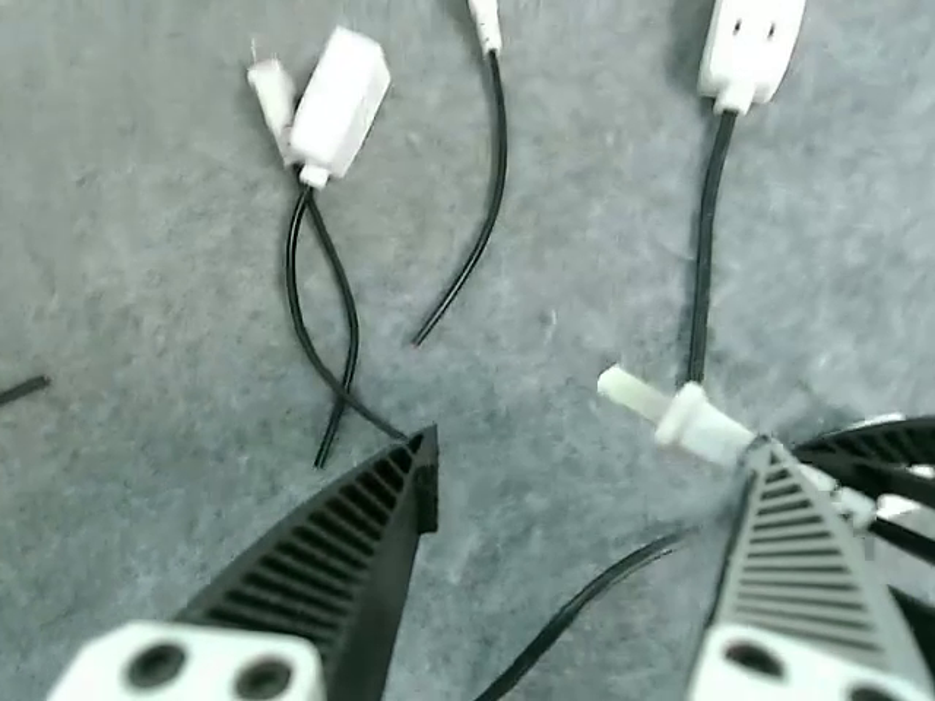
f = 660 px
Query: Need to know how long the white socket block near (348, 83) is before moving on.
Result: 5.7 centimeters
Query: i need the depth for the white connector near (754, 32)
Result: 23.6 centimeters
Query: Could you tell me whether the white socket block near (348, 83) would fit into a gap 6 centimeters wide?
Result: yes
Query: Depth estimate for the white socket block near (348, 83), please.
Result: 24.7 centimeters
